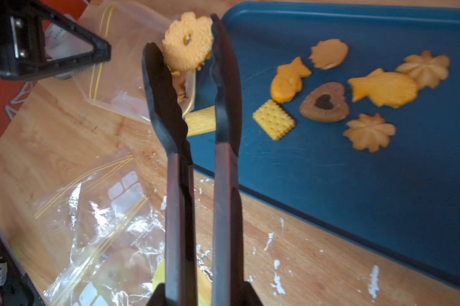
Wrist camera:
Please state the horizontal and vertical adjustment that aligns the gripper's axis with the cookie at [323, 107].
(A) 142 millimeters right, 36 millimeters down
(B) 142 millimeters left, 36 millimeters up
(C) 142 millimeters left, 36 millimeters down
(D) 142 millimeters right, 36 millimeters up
(D) 142 millimeters right, 36 millimeters up
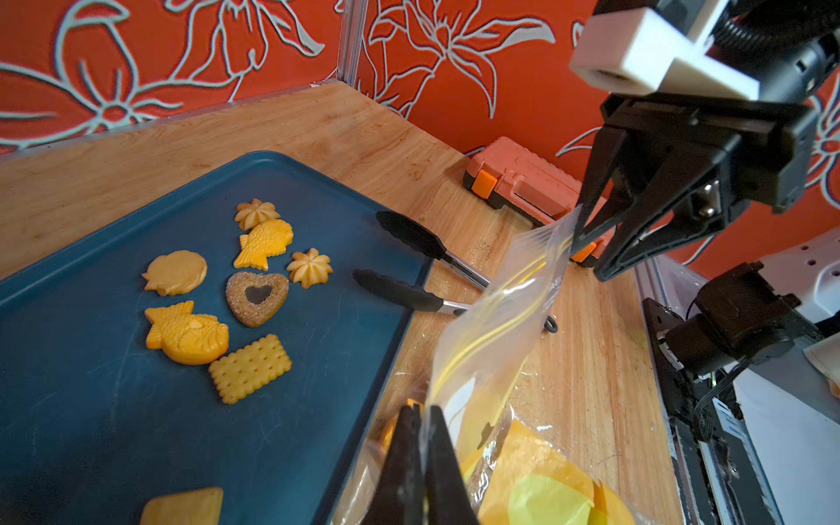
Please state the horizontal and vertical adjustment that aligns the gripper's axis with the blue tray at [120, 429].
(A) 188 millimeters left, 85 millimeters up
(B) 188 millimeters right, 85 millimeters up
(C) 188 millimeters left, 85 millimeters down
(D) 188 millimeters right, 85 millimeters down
(C) 188 millimeters left, 85 millimeters down
